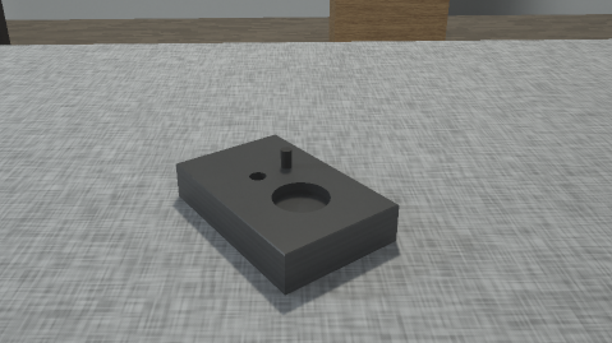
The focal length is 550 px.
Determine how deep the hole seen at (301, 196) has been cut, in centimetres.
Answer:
0.6 cm
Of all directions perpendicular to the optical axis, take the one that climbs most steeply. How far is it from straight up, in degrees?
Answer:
28°
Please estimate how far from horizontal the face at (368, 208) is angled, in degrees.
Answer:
1°
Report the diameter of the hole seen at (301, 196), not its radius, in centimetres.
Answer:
2.7 cm
